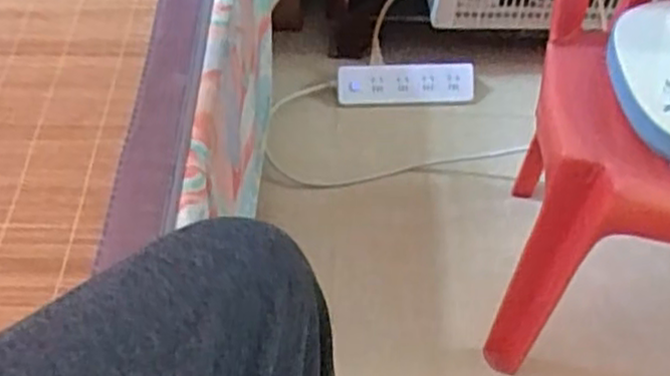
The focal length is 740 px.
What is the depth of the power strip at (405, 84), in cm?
122.2
